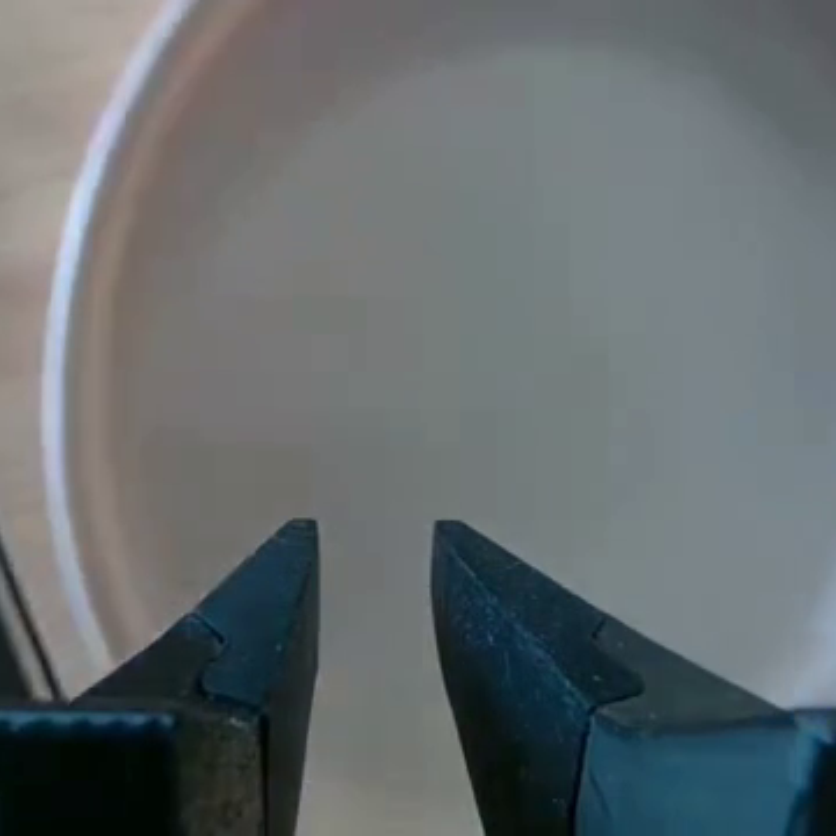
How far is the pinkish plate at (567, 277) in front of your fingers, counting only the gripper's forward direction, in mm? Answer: 57 mm along the approach axis.
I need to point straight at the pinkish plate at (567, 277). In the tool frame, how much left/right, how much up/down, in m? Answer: It's 0.041 m right and 0.032 m up.
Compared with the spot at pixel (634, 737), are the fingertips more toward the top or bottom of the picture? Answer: The fingertips are closer to the top edge than the spot at pixel (634, 737).
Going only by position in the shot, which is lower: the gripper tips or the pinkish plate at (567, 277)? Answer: The gripper tips are lower in the shot.
